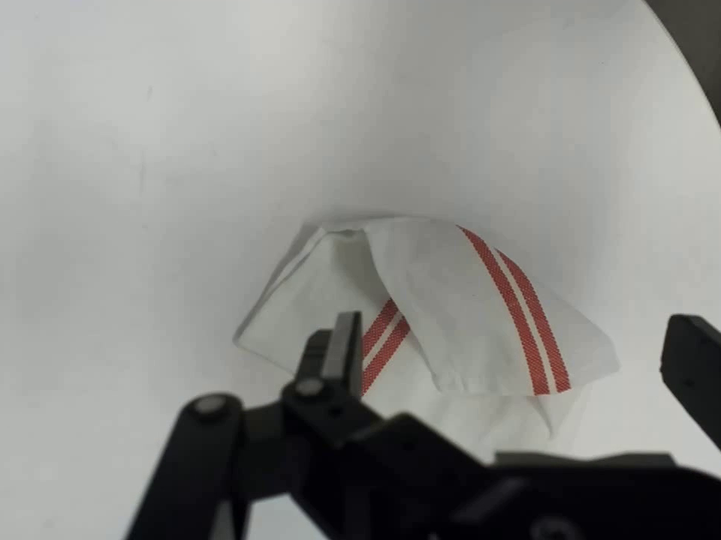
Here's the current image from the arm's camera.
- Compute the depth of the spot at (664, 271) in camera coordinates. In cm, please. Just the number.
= 39.3
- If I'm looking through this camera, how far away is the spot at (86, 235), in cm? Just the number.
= 34.5
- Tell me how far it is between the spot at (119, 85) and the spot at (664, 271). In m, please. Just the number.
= 0.383
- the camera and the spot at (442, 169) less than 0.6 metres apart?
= yes
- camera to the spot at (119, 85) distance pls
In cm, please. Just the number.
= 32.6
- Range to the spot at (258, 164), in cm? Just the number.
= 34.6
